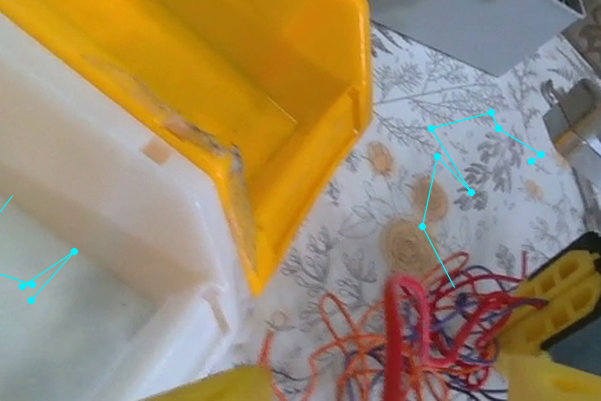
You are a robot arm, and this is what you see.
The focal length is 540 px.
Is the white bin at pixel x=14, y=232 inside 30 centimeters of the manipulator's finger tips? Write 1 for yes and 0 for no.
1
